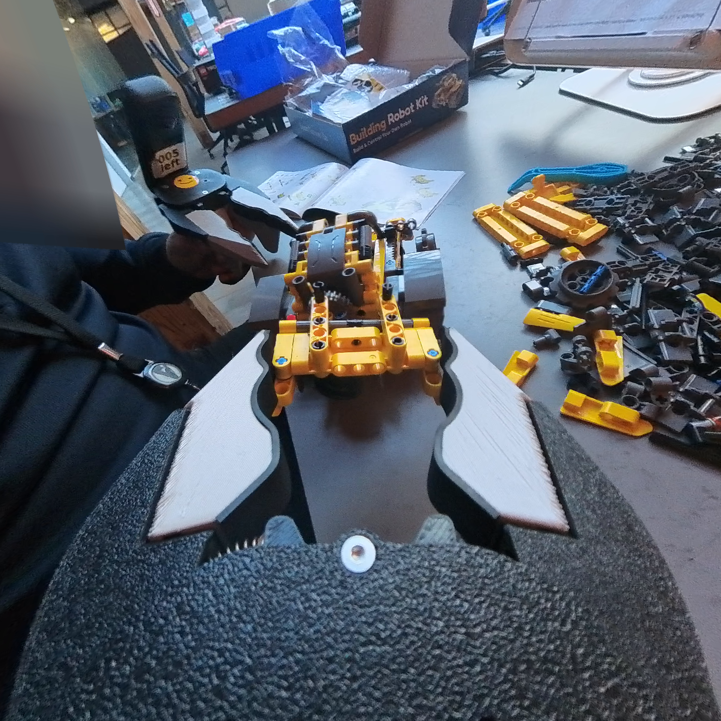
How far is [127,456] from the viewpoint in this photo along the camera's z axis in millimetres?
220

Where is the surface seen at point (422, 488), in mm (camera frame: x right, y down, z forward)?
(35, 71, 168)

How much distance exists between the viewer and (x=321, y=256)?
0.185 m

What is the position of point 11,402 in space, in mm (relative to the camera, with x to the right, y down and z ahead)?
(-215, 26, 186)

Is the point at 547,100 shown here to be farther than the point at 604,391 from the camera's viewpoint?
Yes

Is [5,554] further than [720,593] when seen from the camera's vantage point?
Yes

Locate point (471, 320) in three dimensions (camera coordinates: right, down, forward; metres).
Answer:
(0.086, -0.031, 0.233)

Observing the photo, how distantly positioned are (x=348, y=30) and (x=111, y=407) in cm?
113.2

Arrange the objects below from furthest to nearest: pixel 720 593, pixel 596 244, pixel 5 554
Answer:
pixel 596 244
pixel 5 554
pixel 720 593

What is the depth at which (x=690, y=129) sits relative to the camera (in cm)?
30.9

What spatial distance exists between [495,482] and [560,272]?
202 mm

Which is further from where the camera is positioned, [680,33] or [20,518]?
[680,33]

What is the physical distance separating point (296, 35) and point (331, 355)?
79.4 cm

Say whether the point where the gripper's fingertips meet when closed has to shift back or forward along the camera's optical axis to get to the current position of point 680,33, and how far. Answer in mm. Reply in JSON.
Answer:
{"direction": "forward", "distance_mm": 114}

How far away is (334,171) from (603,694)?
1.790 ft

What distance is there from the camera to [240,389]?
95 mm

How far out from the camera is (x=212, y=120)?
0.726 metres

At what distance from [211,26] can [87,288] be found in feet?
14.169

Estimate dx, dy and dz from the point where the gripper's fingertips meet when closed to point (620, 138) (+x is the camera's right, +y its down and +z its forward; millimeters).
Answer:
(287, -231, 180)

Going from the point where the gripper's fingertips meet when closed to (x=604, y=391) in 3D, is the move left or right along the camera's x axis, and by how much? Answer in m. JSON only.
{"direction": "right", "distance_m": 0.140}

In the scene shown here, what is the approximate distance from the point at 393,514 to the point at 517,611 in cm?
12.8

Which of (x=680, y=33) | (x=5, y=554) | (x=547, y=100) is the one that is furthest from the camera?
(x=547, y=100)

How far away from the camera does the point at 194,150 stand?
156.12 inches

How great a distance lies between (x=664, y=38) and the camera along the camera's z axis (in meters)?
0.275

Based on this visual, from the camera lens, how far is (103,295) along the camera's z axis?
406mm

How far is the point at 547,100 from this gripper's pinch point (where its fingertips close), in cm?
54.8

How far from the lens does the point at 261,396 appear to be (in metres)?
0.095
